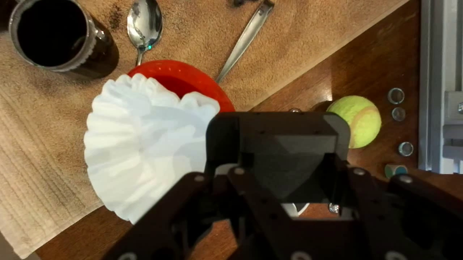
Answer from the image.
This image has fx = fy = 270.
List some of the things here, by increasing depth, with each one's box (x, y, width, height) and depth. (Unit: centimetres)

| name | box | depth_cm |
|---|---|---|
| red plate | [128, 60, 107, 52] | 23.8 |
| yellow tennis ball | [327, 96, 54, 52] | 29.2 |
| glass of dark liquid | [9, 0, 110, 79] | 29.4 |
| silver spoon | [127, 0, 36, 66] | 31.6 |
| gray metal frame | [419, 0, 44, 174] | 32.1 |
| metal utensil handle | [136, 49, 8, 17] | 32.9 |
| brown towel | [0, 0, 406, 258] | 33.1 |
| metal utensil handle | [216, 0, 58, 83] | 33.5 |

